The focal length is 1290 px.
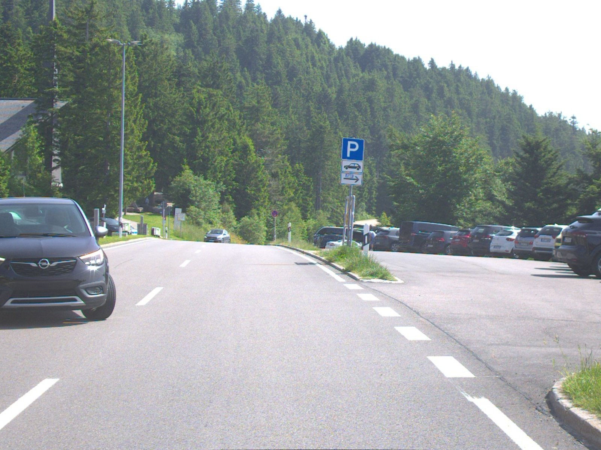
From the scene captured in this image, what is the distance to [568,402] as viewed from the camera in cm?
933

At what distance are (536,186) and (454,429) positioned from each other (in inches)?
2749

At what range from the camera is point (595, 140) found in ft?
256

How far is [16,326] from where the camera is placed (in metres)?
15.8

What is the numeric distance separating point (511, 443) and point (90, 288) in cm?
859

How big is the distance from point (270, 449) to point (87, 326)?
8.20m

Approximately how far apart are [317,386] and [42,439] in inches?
115

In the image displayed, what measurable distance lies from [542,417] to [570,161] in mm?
70250

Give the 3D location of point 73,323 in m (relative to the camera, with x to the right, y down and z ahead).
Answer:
(-2.86, 1.23, 16.21)

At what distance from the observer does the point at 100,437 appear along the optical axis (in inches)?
331

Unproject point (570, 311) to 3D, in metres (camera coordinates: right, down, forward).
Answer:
(4.08, 1.30, 19.45)

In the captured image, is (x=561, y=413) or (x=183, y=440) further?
(x=561, y=413)

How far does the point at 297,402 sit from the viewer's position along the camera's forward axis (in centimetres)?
990

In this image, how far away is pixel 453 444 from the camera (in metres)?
8.18

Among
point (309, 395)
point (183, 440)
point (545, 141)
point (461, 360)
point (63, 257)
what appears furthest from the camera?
point (545, 141)

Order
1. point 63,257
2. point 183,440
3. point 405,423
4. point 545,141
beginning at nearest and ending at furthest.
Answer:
point 183,440, point 405,423, point 63,257, point 545,141

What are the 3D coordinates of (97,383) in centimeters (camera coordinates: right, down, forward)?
(-173, 134, 1094)

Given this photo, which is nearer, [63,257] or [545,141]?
[63,257]

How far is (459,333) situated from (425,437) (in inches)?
262

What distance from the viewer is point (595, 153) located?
77995 millimetres

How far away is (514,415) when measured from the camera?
30.3 ft

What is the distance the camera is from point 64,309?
15819 mm

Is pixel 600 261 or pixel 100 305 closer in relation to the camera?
pixel 100 305
